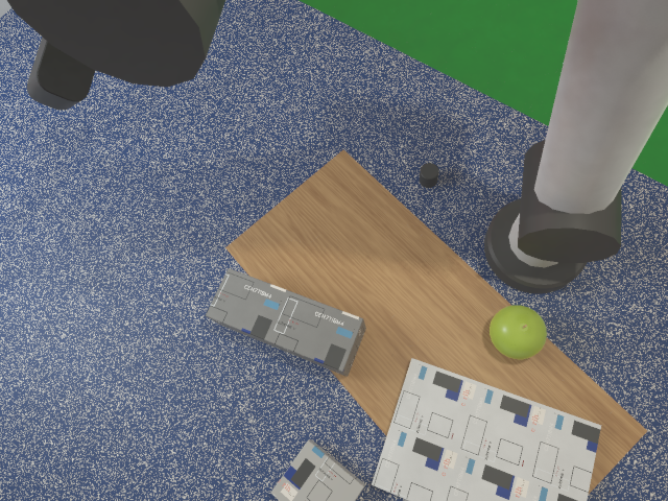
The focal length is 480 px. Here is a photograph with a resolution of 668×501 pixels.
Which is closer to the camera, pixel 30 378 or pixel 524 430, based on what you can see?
pixel 524 430

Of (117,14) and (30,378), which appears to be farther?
(30,378)

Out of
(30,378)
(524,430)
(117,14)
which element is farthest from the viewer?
(30,378)

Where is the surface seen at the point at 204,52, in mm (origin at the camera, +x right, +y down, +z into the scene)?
(-67, -103, 252)

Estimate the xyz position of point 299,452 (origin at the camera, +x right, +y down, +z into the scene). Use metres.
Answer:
(-0.046, 0.264, 0.634)

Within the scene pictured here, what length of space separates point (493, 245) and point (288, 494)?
415 millimetres

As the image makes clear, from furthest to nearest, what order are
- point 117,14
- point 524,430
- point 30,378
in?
point 30,378 → point 524,430 → point 117,14

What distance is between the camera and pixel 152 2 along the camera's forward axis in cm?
22.5

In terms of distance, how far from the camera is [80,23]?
0.249 m

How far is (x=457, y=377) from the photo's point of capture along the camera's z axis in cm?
62.8

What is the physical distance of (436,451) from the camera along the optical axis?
601 mm

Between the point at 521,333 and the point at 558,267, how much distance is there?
117 mm

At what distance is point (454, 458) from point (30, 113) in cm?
91.3

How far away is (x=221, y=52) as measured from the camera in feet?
2.893

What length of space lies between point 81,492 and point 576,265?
0.725 m

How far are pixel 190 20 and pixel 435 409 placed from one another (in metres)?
0.535

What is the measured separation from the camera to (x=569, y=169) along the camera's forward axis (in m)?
0.425

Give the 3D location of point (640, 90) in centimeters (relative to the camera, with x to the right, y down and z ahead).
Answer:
(20.0, -10.5, 31.7)

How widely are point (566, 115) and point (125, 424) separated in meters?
0.654

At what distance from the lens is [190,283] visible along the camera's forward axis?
2.407 ft

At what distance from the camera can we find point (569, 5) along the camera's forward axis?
1.745m

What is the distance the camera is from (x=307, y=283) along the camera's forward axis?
71.0 cm
